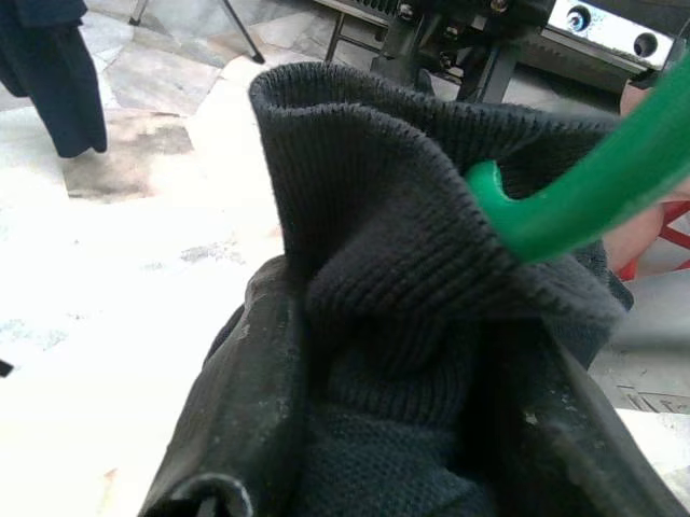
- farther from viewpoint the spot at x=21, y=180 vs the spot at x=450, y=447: The spot at x=21, y=180.
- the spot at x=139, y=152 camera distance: 106 centimeters.
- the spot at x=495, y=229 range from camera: 6 centimeters.
